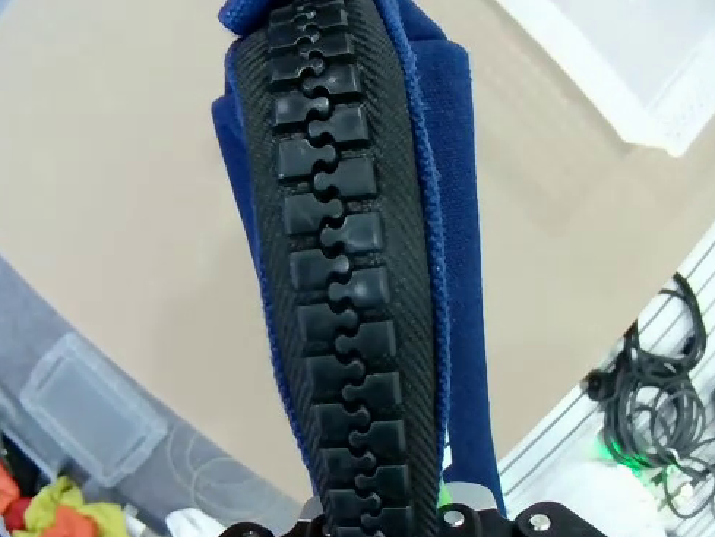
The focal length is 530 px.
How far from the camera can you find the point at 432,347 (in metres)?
0.081

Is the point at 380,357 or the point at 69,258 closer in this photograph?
the point at 380,357

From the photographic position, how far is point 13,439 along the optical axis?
1170 mm

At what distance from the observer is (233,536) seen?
10.8 centimetres

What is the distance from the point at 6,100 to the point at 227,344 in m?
0.284

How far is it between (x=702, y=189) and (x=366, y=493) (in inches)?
18.75

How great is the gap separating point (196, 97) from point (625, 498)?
0.610 meters

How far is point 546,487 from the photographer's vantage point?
1.978 ft

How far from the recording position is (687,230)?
0.423 meters

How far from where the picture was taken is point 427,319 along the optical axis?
3.14 inches

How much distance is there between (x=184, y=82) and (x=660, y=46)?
1.309ft

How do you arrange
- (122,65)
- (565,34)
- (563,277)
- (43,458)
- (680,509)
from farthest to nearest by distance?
(43,458) → (680,509) → (563,277) → (122,65) → (565,34)

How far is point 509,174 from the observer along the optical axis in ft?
1.326

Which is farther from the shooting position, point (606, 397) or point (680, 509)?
point (680, 509)

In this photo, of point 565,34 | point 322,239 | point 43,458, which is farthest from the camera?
point 43,458

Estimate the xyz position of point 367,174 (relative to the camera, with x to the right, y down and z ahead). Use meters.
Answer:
(0.001, -0.013, 0.075)

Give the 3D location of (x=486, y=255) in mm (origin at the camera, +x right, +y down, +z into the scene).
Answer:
(102, -11, 414)

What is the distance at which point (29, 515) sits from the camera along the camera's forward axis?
1.153m

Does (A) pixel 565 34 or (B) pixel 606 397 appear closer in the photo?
(A) pixel 565 34

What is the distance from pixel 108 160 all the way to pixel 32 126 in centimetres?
7.9

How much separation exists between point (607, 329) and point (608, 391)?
0.172 m

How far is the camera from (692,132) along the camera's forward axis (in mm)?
332

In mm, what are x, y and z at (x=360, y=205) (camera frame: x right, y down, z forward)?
(0, -9, 75)
